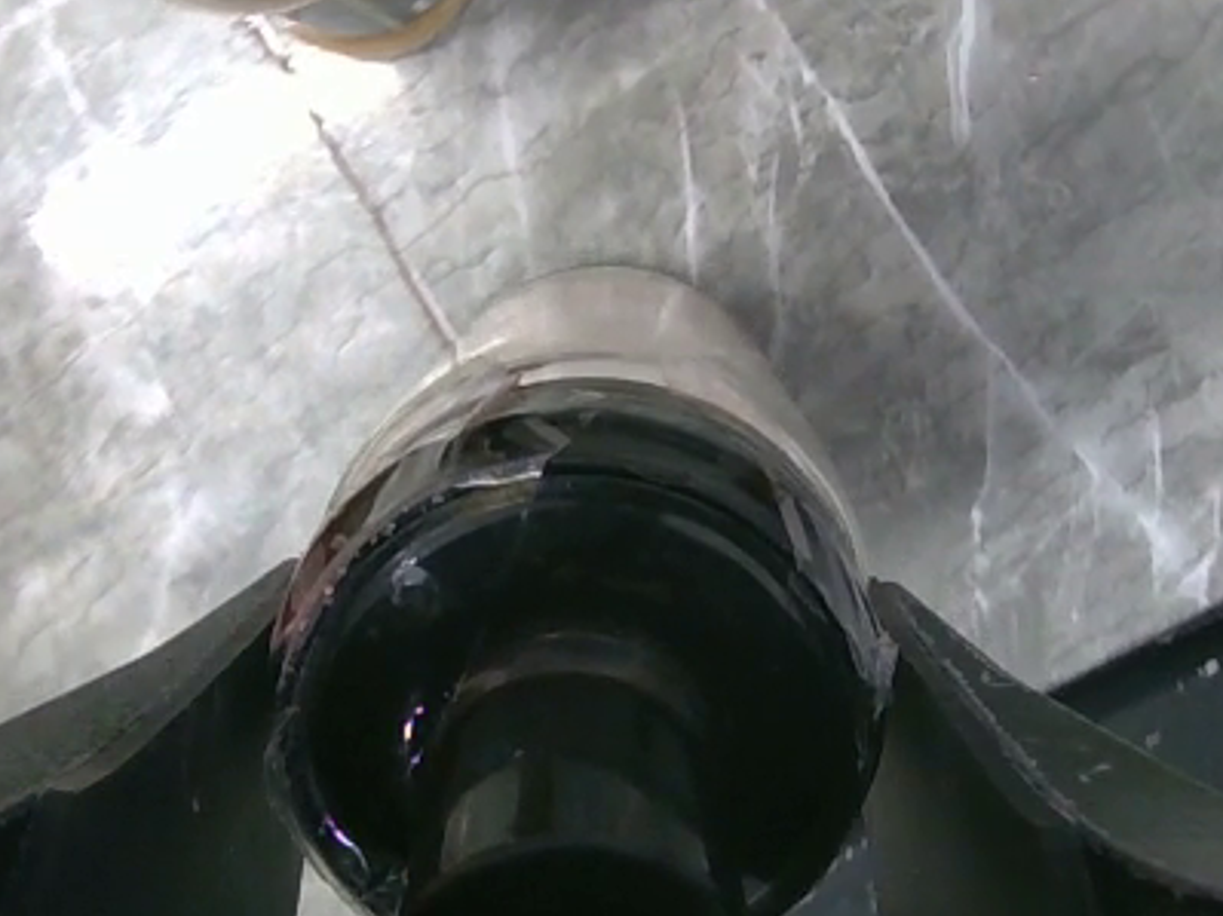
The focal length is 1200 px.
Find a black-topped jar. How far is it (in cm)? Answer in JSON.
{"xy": [583, 651], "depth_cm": 9.8}
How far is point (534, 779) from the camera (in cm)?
8.4
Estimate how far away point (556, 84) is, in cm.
20.7
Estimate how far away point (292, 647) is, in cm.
10.5
